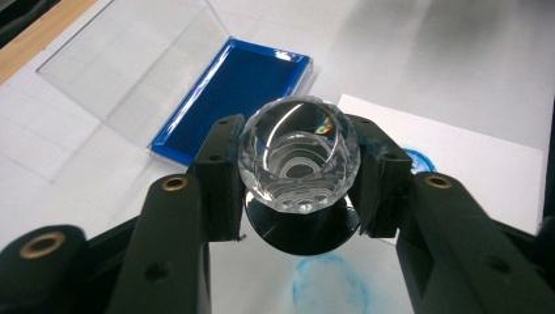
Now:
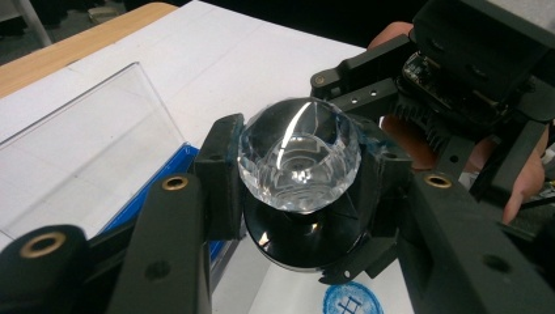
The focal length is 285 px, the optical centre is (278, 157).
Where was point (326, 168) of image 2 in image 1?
moved
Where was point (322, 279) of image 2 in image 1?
moved
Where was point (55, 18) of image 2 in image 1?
out of view
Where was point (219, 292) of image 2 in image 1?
hidden
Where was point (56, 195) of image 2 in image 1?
[130, 98]
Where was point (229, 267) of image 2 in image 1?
hidden
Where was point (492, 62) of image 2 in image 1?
out of view
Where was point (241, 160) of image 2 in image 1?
moved
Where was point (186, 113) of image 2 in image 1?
[228, 12]
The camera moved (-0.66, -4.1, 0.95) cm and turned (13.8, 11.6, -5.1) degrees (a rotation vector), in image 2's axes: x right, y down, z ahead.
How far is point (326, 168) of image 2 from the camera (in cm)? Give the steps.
Same point in image 1: it moved, so can't triangulate
Estimated depth ≈ 8.2 cm
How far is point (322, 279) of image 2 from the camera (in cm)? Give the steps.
Same point in image 1: it moved, so can't triangulate
Estimated depth ≈ 11.0 cm
